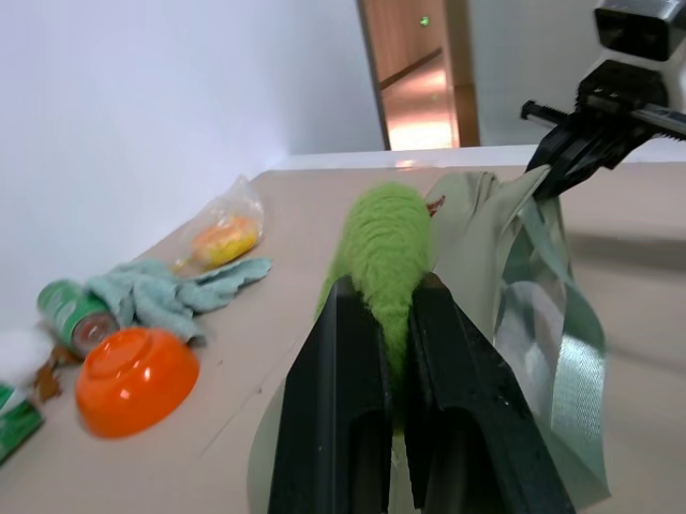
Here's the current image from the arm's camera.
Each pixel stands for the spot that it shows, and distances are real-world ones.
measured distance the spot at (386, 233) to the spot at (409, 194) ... 1.4 cm
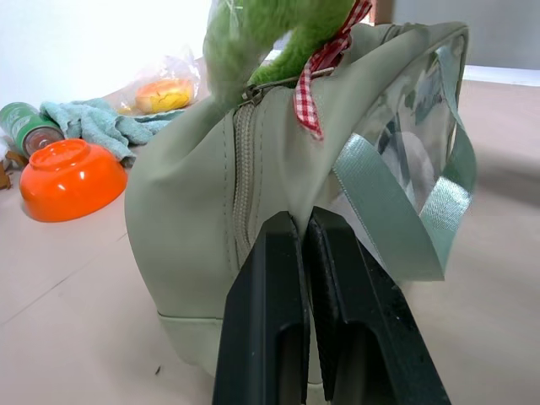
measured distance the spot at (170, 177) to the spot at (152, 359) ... 14.0 cm
